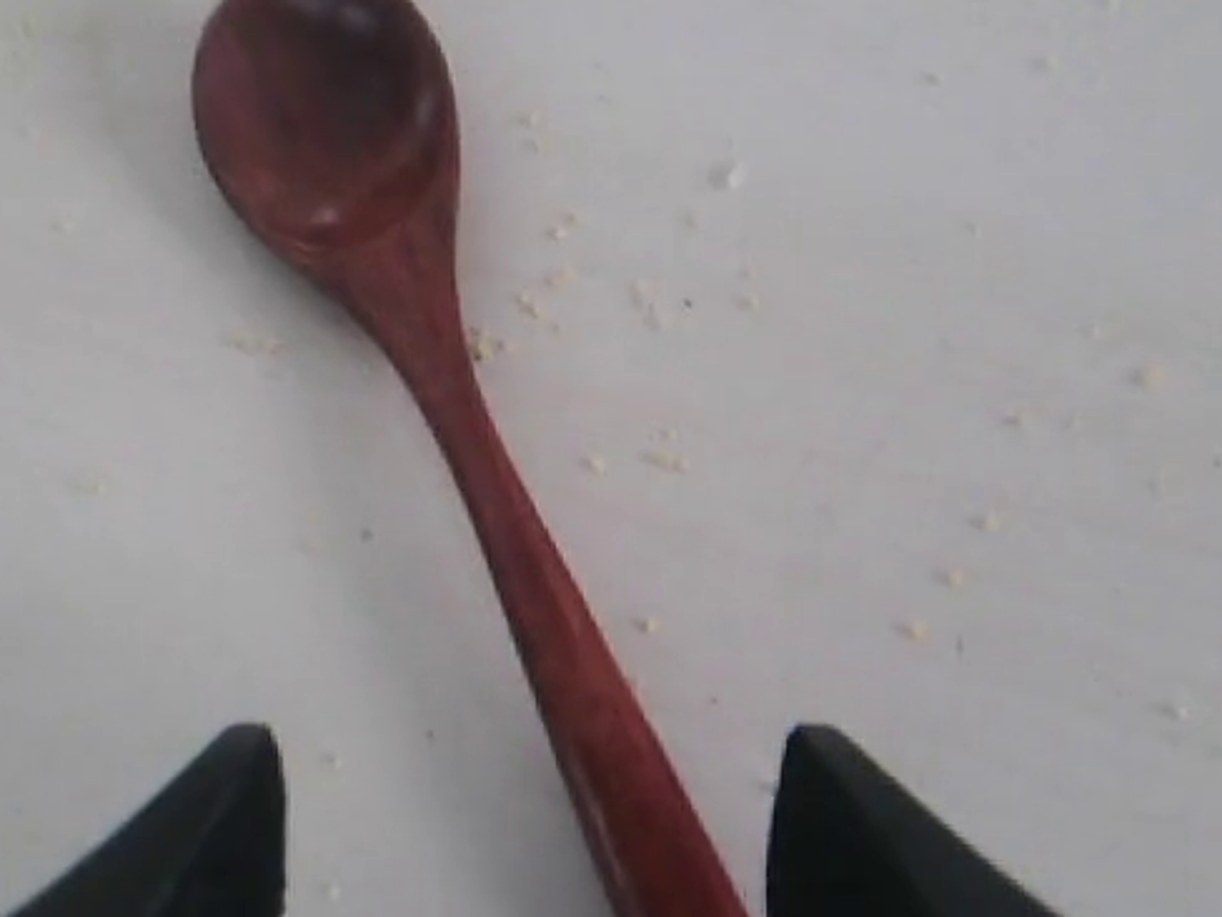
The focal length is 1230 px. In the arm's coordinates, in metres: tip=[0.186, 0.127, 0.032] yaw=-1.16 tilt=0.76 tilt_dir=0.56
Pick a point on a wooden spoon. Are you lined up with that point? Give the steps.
Wooden spoon: pixel (324, 91)
Going straight down, the gripper lands at: (572, 860)
Error right in the image ≈ -0.038 m
Error up in the image ≈ 0.116 m
Image right, in the arm's axes = (cos(yaw), sin(yaw)) = (cos(-1.16), sin(-1.16)) = (0.399, -0.917)
Image up, in the arm's axes = (-sin(yaw), cos(yaw)) = (0.917, 0.399)
Move = error right * image right + error up * image up = -0.038 * (0.399, -0.917) + 0.116 * (0.917, 0.399) = (0.091, 0.081) m
Target = tip + move = (0.186, 0.127) + (0.091, 0.081) = (0.277, 0.208) m
Length of the move = sqrt(0.091^2 + 0.081^2) = 0.122 m
Lined up (within 0.02 m)? 0.122 >= 0.02, so no
